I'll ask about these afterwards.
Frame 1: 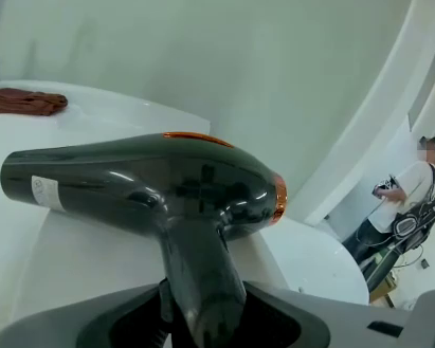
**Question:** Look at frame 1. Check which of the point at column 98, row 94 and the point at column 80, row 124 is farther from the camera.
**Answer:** The point at column 98, row 94.

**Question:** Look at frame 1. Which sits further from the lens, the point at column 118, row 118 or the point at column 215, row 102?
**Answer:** The point at column 215, row 102.

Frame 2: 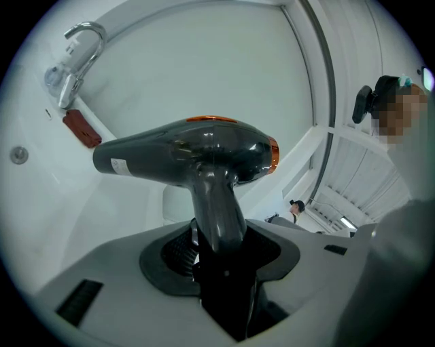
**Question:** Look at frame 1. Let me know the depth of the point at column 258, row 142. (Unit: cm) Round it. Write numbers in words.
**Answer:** Seventy-one centimetres.

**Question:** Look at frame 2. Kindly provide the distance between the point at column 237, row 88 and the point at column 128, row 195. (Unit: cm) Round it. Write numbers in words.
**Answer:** Seventy-eight centimetres.

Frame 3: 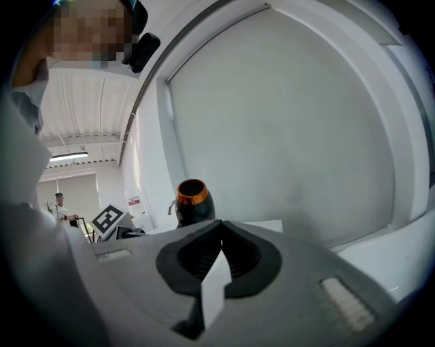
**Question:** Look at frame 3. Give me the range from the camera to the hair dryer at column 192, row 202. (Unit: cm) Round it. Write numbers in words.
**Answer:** Seventeen centimetres.

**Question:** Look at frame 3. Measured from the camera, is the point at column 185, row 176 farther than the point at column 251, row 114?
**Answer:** Yes.

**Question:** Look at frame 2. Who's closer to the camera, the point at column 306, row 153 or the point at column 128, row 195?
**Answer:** The point at column 128, row 195.

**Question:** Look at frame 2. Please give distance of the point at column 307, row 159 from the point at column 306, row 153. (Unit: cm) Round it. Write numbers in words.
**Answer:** Fourteen centimetres.

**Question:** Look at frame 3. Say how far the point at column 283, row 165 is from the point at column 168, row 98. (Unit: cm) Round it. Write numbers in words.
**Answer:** One hundred forty-six centimetres.

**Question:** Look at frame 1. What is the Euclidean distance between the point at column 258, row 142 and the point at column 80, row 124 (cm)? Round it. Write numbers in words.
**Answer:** Sixty-four centimetres.

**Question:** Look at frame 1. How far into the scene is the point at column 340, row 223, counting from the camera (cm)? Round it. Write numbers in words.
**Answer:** One hundred fifty-five centimetres.

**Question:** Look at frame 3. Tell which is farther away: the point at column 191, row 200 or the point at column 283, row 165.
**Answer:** The point at column 283, row 165.

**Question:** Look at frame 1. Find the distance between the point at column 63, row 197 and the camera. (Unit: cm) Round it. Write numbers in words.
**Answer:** Nine centimetres.

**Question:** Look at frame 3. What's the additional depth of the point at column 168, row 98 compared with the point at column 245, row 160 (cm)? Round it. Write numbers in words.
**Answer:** Forty-one centimetres.

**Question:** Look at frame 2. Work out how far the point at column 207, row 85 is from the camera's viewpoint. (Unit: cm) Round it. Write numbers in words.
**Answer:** Forty-seven centimetres.

